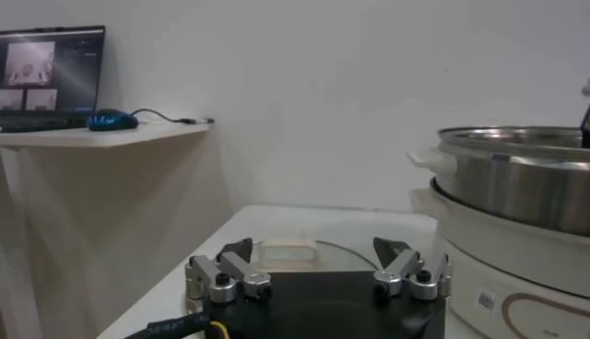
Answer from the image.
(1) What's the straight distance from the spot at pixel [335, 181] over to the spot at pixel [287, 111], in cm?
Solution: Around 20.6 centimeters
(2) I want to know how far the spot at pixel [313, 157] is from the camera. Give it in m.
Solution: Around 0.743 meters
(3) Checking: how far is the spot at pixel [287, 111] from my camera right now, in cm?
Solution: Around 73.3 centimeters
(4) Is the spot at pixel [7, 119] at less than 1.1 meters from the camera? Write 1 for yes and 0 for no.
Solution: 1
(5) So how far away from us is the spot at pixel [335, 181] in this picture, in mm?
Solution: Around 745 millimeters
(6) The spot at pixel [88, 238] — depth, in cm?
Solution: Around 91.2 centimeters
